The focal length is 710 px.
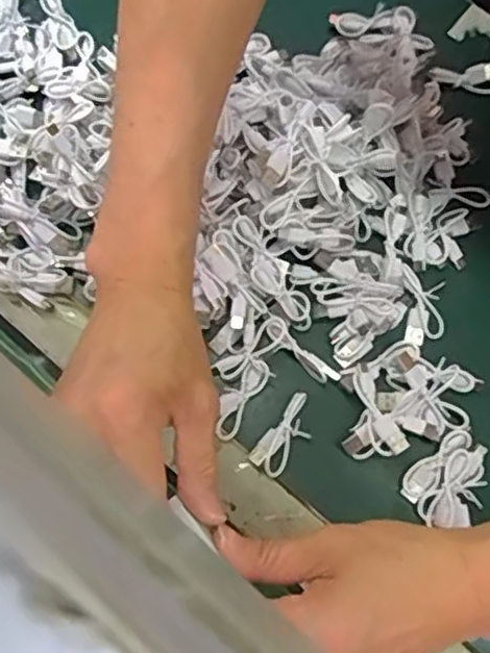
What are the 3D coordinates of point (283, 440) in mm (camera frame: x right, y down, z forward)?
(25, 76, 474)

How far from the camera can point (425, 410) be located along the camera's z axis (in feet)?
1.563

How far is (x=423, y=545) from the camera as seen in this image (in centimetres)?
34.9

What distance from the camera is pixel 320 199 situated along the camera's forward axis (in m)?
0.488

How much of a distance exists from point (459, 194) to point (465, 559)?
290 mm

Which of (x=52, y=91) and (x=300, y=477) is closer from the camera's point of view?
(x=300, y=477)

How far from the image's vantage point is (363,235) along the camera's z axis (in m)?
0.518

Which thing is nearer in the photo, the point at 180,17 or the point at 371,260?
the point at 180,17

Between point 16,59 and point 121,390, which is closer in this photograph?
point 121,390

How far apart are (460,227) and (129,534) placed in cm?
32.9

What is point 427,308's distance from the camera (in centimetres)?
50.5

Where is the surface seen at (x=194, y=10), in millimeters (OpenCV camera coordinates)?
(-25, -155, 345)

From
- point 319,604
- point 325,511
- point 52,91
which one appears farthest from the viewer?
point 52,91

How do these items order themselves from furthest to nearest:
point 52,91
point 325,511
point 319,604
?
point 52,91 > point 325,511 > point 319,604

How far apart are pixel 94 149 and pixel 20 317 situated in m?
0.132

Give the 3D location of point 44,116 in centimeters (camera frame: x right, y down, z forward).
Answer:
(-15.1, -15.8, 52.9)

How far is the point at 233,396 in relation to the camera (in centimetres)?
48.0

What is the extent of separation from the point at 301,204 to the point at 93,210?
0.147m

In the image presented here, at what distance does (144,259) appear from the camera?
37.3cm

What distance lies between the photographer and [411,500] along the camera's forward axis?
1.534 ft

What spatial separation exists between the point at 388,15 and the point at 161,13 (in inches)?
11.25

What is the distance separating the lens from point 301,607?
337 mm

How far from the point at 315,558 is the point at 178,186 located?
0.668 feet
